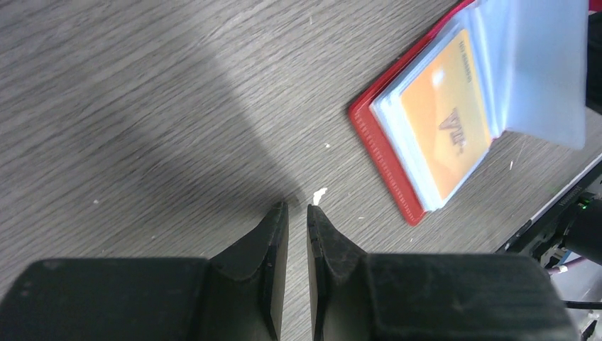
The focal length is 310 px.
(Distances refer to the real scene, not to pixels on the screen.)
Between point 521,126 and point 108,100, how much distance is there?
219mm

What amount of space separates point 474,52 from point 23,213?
0.211 m

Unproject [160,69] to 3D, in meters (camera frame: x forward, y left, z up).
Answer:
(0.105, 0.048, 0.035)

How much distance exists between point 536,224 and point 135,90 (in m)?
0.380

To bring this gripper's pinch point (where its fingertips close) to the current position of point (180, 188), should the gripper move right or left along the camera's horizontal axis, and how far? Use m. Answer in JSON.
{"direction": "left", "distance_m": 0.045}

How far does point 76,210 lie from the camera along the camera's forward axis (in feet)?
0.355

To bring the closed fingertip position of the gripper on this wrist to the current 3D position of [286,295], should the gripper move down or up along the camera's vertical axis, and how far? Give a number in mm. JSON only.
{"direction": "down", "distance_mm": 54}

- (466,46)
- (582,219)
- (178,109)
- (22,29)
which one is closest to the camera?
(22,29)

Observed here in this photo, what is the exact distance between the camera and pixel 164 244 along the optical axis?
0.423 ft

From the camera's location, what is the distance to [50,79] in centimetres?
9.2

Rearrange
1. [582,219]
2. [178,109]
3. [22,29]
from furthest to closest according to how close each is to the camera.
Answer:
[582,219], [178,109], [22,29]

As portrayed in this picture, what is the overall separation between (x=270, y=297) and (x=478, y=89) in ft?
0.539

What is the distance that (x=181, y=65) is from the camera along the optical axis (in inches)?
4.22

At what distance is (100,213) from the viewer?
11.2 centimetres

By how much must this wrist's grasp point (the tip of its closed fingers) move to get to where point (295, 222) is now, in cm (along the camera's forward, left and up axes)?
(1.1, 0.0, -0.8)

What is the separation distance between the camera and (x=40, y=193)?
0.332ft

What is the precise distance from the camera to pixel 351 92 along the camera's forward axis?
0.479ft

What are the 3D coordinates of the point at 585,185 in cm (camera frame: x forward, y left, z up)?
(33.0, -30.9, -1.5)

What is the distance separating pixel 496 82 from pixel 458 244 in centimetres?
13.9

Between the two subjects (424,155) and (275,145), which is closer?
(275,145)

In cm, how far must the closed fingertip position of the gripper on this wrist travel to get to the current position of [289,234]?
1.9

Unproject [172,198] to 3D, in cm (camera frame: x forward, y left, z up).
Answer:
(12.4, 5.2, -1.1)

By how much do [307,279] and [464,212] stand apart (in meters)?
0.142

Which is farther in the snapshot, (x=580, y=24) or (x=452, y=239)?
(x=452, y=239)

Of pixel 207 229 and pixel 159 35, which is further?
pixel 207 229

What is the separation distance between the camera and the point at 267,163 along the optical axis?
0.139m

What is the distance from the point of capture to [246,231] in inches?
5.77
